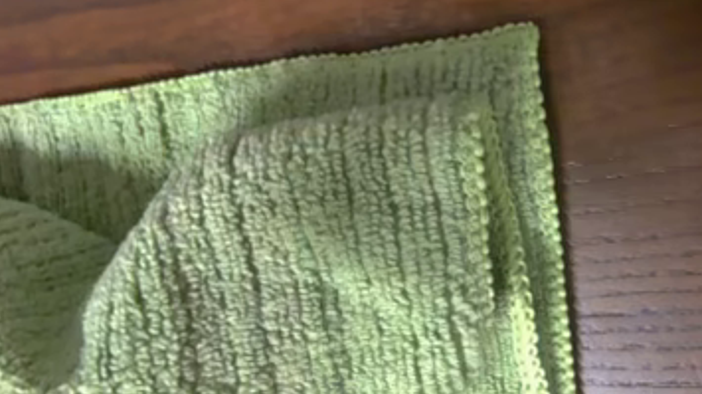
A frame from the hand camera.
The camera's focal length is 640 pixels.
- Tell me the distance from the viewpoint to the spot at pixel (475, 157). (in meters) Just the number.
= 0.121
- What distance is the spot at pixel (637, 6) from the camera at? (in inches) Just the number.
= 4.7
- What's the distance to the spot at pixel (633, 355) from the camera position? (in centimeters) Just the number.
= 12.9
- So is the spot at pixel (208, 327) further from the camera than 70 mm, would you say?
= Yes
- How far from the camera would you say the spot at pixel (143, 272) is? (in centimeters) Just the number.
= 14.6
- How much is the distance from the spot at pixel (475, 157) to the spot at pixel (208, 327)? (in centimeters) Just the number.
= 7.0
